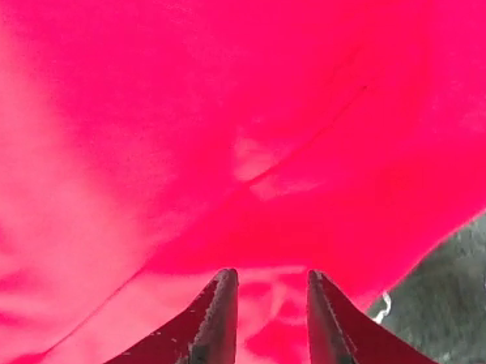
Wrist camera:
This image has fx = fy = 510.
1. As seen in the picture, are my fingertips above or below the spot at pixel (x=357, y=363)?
above
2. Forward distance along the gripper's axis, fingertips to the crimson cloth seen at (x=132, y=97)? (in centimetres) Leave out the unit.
6.5
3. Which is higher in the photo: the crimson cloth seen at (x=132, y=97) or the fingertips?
the crimson cloth seen at (x=132, y=97)
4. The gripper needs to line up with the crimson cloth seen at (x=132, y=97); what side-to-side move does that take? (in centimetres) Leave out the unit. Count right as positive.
-4.8
